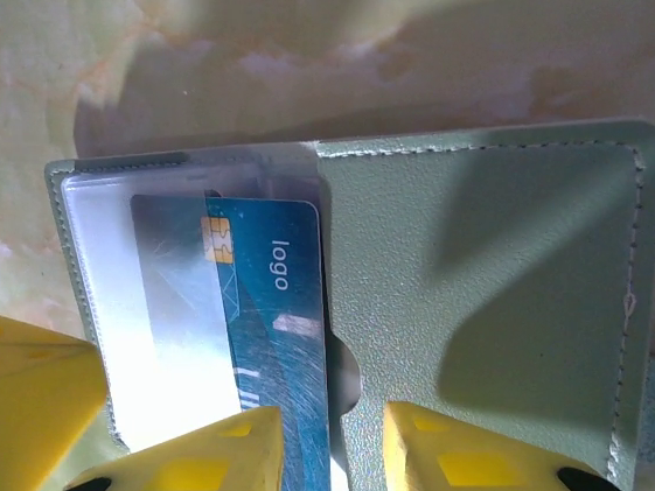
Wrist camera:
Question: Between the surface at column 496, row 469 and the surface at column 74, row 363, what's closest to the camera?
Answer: the surface at column 496, row 469

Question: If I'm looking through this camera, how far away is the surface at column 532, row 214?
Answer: 7.6 cm

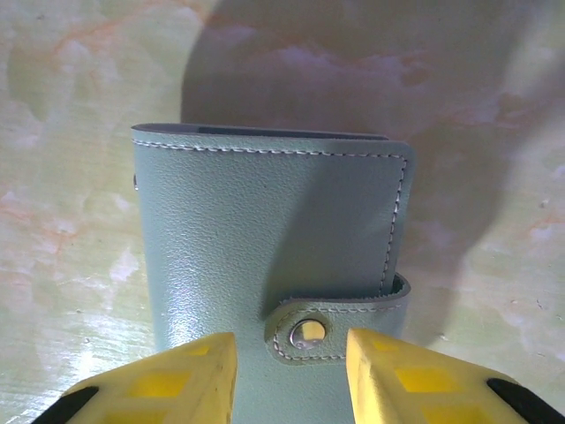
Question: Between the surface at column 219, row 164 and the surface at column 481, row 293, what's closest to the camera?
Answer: the surface at column 219, row 164

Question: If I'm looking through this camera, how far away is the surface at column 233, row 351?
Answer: 8.8 cm

